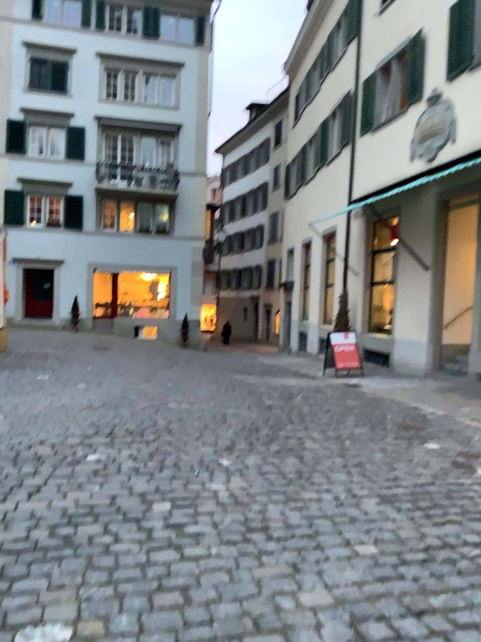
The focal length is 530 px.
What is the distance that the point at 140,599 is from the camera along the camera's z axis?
2.35 m

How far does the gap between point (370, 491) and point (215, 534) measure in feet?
4.90

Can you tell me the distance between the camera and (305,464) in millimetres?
4715

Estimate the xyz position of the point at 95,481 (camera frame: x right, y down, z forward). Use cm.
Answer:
(-105, 121, 385)

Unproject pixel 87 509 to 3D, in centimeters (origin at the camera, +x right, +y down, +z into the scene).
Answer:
(-95, 123, 333)

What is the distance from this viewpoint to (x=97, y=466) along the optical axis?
13.8 ft

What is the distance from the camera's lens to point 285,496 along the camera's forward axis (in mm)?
3818

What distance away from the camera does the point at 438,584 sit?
263 centimetres

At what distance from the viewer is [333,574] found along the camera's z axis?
2666 millimetres

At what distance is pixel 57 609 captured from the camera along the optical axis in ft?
7.32

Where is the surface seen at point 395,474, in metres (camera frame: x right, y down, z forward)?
(1.33, 1.36, 4.53)

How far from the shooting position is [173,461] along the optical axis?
448cm

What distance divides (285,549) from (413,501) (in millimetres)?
1354

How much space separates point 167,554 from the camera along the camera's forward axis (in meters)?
2.79
